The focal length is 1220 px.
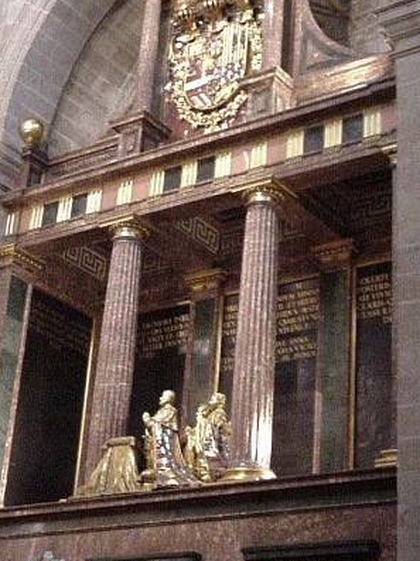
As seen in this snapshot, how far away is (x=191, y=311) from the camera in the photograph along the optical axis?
18.0 meters

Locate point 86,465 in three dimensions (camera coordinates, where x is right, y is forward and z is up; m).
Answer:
(-1.53, 15.21, -2.30)

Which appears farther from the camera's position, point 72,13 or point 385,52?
point 72,13

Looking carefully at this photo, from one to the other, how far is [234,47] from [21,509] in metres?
6.88

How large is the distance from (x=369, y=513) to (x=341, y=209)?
528 cm

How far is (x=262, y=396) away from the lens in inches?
554

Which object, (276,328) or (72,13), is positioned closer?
(276,328)

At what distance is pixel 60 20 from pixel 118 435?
7.15 meters

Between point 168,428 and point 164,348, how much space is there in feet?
11.2

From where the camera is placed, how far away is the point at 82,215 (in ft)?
55.5

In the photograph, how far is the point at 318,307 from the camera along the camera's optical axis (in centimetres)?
1647

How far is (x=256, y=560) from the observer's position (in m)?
12.7

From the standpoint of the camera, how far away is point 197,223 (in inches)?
677

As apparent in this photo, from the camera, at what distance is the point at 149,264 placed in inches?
724

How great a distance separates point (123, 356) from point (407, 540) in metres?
5.11

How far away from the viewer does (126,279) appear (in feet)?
52.2

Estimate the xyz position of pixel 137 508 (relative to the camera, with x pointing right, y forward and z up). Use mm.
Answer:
(-818, 13888, -2576)

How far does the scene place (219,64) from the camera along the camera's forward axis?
16935mm

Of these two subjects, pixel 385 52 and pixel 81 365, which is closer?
pixel 385 52

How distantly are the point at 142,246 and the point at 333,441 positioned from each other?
3628mm

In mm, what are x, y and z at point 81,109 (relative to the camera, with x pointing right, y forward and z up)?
(-2067, 19403, 2748)
